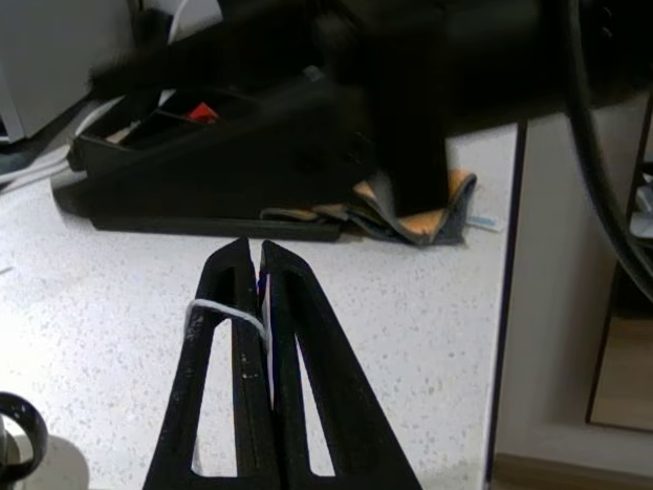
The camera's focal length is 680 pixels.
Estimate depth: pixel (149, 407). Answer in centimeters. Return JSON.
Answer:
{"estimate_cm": 42.5}
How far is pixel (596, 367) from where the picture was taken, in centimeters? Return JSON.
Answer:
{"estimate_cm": 116.9}
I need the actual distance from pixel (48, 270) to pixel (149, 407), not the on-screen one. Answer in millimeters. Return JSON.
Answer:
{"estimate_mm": 210}
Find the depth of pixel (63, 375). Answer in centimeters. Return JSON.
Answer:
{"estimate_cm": 45.6}
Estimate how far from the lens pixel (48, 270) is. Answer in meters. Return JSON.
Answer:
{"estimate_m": 0.569}
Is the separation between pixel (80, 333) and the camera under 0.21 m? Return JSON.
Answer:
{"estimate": false}
